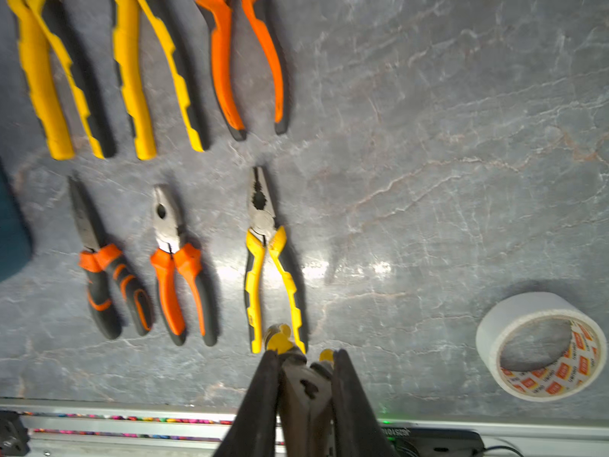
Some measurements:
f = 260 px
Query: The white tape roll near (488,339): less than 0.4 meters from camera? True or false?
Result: true
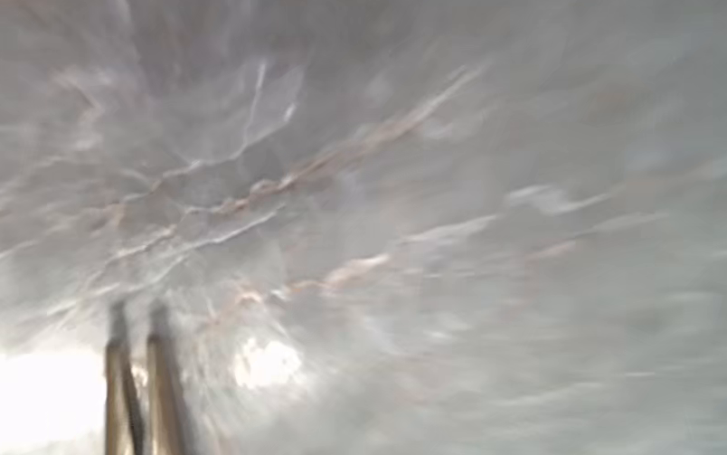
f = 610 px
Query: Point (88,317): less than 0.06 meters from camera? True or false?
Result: false
